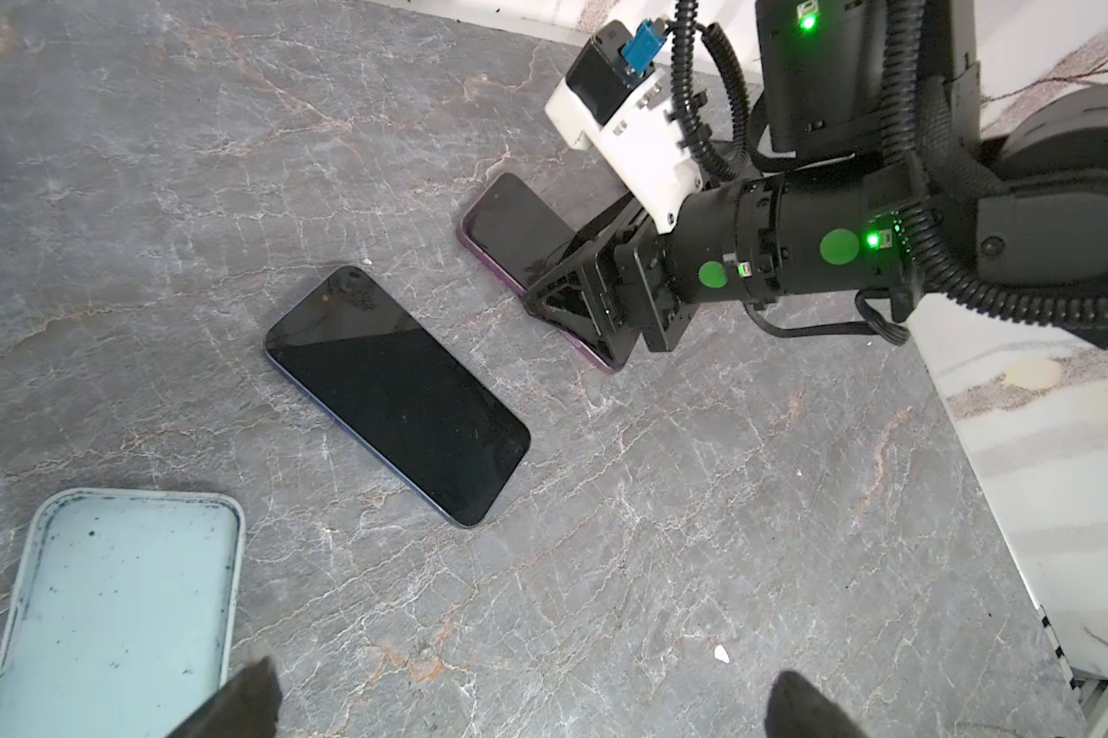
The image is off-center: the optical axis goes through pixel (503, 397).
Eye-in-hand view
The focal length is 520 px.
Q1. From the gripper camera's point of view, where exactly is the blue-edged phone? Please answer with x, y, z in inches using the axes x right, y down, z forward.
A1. -2.7, 0.0, 11.2

